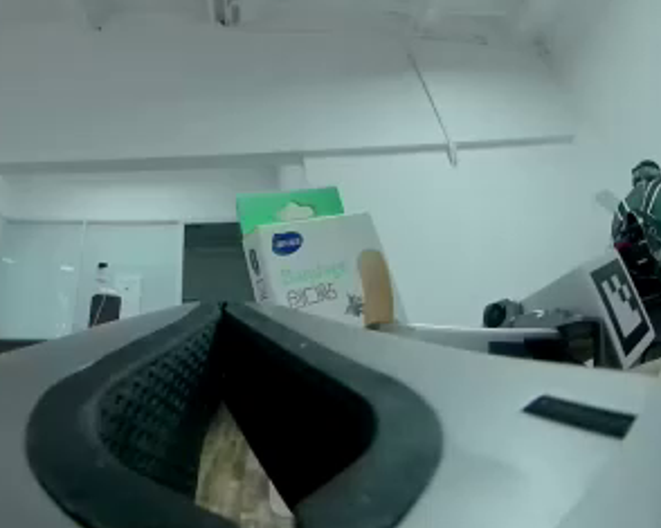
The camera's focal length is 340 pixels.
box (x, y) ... (311, 257)
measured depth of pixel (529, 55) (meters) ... 3.20
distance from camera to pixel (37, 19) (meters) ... 1.85
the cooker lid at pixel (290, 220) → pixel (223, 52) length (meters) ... can't see any cooker lid
